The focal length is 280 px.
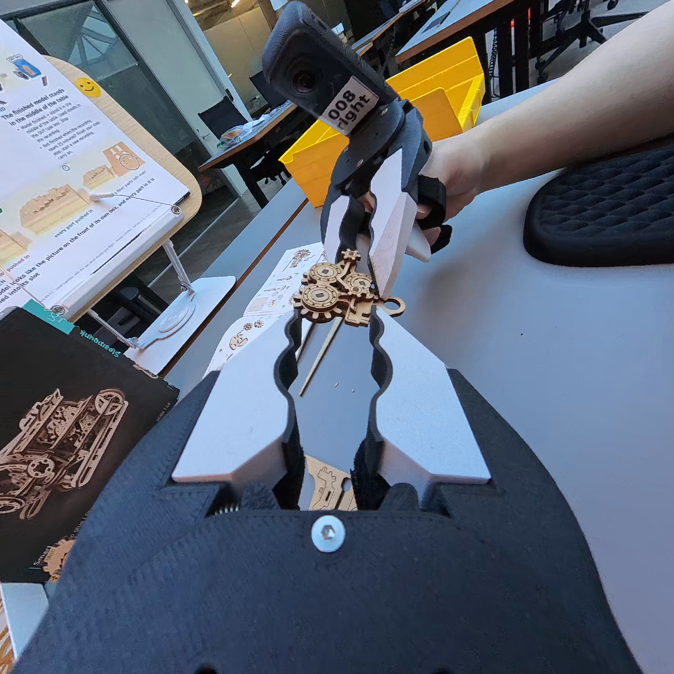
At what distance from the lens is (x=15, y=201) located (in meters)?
0.316

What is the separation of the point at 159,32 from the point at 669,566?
5859 millimetres

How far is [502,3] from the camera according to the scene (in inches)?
42.49

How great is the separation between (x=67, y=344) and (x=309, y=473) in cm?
25.5

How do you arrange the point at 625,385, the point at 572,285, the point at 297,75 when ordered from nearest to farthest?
the point at 625,385 < the point at 297,75 < the point at 572,285

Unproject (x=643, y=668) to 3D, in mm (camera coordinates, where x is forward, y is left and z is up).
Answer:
(105, -114, -124)

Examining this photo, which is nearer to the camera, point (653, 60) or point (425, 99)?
point (653, 60)

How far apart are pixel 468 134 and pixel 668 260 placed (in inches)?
7.12

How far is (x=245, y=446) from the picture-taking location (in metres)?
0.069

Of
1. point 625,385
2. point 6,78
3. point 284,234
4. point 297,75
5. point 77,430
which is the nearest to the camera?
point 625,385

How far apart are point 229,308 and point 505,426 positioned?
43.8 centimetres

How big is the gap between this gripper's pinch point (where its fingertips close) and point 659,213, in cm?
24.4

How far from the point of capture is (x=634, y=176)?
0.762ft

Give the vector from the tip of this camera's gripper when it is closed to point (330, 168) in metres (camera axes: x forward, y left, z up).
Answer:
(0.319, 0.010, 0.267)

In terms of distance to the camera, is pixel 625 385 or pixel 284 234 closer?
pixel 625 385

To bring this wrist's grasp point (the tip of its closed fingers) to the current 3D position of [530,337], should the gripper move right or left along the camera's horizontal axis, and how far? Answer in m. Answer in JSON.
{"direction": "right", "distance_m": 0.141}

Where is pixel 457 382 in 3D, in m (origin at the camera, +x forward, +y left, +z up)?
(0.088, -0.037, -0.014)

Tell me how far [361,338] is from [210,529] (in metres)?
0.235

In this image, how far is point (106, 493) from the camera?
0.198 feet

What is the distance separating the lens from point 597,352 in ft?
0.589

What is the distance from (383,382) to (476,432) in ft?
0.116

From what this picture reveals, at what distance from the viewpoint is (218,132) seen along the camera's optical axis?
2.596 metres

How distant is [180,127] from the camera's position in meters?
3.978

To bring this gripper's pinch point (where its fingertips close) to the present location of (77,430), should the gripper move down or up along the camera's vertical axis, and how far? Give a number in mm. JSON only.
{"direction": "down", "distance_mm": 104}

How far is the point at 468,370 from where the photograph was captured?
210mm

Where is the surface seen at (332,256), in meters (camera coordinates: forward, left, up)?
(0.198, 0.003, 0.056)

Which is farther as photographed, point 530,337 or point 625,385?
point 530,337
